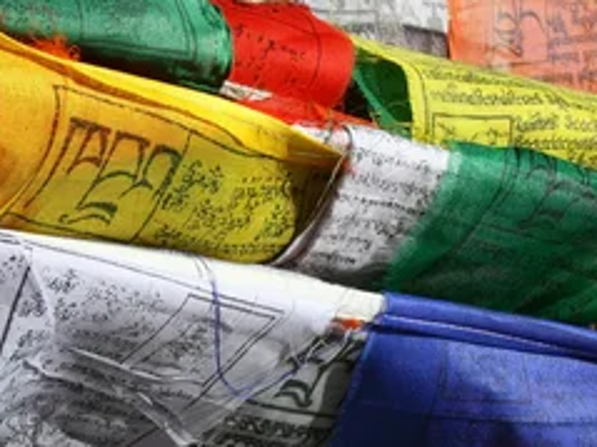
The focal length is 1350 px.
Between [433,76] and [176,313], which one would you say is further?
[433,76]

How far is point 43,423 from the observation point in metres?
0.85

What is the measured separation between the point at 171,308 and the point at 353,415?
0.57 ft

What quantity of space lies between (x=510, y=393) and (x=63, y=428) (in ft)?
0.99

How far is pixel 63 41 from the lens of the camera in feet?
2.58

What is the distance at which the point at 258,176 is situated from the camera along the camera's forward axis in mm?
839

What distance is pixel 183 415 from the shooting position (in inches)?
34.5

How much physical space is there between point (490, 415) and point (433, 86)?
24cm

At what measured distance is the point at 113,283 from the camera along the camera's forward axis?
0.78 meters

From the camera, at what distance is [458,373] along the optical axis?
0.91 meters

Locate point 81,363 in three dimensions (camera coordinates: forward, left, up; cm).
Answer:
(81, 13, -8)

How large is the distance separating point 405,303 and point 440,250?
5cm

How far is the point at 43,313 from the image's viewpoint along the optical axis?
30.0 inches

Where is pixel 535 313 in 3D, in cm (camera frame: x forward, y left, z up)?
(101, -17, -7)

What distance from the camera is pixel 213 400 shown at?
87cm

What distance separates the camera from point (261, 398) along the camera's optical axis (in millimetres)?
891

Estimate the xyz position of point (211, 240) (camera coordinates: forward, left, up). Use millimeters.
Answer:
(842, 55, -11)

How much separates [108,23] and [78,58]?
0.03m

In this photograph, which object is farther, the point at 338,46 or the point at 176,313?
the point at 338,46

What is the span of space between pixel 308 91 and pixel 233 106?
0.40ft

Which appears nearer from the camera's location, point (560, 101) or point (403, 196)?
point (403, 196)
